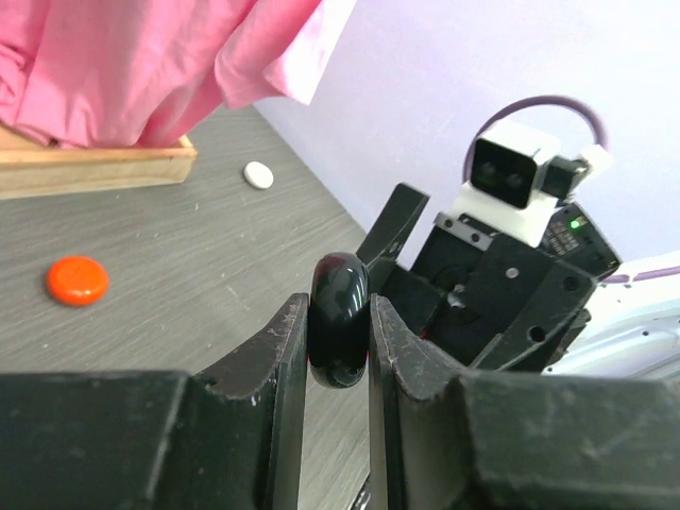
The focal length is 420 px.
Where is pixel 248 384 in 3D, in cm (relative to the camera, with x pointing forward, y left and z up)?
(7.3, 1.6, -2.2)

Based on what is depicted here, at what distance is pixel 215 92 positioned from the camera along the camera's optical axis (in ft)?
1.476

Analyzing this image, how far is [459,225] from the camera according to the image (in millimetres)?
264

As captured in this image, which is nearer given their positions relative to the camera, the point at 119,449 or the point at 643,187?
the point at 119,449

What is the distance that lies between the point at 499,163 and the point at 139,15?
0.363 m

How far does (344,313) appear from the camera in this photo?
13.2 centimetres

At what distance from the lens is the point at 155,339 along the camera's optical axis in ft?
1.342

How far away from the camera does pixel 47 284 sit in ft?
1.221

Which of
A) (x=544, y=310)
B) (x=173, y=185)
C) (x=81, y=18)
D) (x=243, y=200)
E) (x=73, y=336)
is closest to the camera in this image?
(x=544, y=310)

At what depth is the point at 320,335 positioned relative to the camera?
0.133 m

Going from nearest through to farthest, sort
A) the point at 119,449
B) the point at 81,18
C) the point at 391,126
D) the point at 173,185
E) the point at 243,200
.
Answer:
the point at 119,449 < the point at 81,18 < the point at 173,185 < the point at 243,200 < the point at 391,126

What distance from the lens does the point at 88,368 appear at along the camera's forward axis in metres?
0.353

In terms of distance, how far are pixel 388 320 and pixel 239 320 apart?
15.82 inches

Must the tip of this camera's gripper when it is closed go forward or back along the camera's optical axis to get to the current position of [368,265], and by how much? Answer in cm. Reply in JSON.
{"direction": "forward", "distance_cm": 9.7}

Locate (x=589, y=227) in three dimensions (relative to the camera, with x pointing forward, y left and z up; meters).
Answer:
(0.280, -0.169, 0.020)

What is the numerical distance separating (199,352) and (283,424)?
1.223 ft

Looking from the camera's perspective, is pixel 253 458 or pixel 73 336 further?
pixel 73 336

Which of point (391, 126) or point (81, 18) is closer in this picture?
point (81, 18)

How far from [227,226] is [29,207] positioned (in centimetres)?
22.9

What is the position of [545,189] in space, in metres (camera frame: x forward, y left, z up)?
(0.240, -0.119, 0.039)

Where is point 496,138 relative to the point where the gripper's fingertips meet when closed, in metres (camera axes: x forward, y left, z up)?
(0.086, -0.091, 0.084)

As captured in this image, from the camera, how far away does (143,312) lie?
418mm

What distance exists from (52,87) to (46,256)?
0.693 feet

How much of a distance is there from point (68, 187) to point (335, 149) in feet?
1.712

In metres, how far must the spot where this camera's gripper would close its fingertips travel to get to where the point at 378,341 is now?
0.049

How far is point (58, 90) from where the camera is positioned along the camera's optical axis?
464mm

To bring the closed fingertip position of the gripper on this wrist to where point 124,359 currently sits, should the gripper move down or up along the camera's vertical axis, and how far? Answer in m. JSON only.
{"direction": "down", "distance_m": 0.077}
